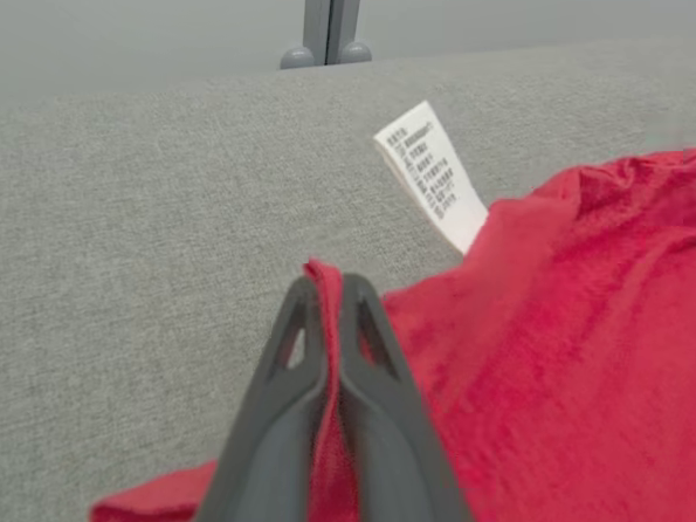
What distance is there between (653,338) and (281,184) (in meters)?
0.15

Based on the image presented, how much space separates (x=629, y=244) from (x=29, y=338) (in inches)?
8.43

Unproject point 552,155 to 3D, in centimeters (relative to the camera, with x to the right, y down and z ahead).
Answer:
(9.7, -5.1, 27.3)

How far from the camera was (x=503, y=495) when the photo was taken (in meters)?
0.15

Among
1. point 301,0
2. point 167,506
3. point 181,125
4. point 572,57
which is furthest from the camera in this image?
point 301,0

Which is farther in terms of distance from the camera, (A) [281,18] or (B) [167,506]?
(A) [281,18]

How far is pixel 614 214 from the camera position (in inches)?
8.68

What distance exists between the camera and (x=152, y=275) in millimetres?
198

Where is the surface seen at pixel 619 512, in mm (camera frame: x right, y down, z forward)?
(71, 66, 151)

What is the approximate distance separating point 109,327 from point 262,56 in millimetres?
505

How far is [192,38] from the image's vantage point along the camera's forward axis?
1.911ft

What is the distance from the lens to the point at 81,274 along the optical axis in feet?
0.64

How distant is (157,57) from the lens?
1.917 feet

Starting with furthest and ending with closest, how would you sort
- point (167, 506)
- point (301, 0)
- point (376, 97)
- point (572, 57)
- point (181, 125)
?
point (301, 0) > point (572, 57) > point (376, 97) > point (181, 125) > point (167, 506)

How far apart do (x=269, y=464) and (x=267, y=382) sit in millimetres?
13

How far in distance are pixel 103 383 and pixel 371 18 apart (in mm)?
575

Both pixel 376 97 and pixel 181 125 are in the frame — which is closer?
pixel 181 125

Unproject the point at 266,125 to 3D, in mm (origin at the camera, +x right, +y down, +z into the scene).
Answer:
(-40, -66, 278)

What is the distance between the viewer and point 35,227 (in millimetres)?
213

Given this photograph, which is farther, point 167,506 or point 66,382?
point 66,382

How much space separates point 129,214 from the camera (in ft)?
0.73

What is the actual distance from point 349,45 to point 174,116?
1.382 feet

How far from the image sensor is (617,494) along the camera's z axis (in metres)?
0.15
